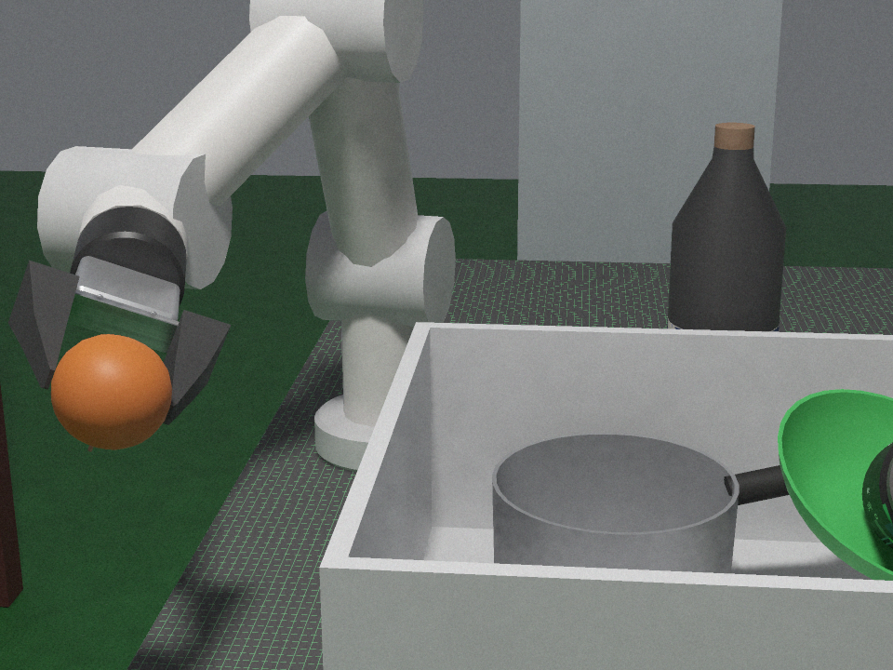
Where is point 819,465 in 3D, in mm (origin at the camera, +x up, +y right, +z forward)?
(-89, 253, 939)

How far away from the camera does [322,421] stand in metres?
1.236

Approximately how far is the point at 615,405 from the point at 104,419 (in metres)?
0.444

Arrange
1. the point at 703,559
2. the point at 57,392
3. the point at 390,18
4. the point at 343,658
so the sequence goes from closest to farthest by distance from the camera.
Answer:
the point at 343,658 → the point at 57,392 → the point at 703,559 → the point at 390,18

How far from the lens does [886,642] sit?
671mm

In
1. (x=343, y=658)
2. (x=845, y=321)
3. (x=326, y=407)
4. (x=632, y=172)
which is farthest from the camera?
(x=632, y=172)

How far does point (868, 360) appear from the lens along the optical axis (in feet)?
3.372

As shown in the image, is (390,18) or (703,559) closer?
(703,559)

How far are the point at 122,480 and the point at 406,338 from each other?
5.524 ft

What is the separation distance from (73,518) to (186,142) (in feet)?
5.711

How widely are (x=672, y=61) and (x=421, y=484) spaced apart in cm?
200.6

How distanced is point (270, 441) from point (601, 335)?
0.381 meters

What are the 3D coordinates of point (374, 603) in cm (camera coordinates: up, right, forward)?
(-13.4, -3.6, 69.2)

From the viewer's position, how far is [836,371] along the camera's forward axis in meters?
1.033

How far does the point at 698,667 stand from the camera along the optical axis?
685 millimetres

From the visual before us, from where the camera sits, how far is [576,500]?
3.454 ft

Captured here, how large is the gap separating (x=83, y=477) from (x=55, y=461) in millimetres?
115

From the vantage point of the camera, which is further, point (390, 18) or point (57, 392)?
point (390, 18)

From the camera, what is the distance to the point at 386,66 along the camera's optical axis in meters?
1.028

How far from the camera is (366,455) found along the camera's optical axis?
0.822m

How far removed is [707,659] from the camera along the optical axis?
0.683 m

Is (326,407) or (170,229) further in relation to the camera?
(326,407)

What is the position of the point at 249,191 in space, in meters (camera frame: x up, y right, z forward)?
(0.546, -0.747, 5.267)
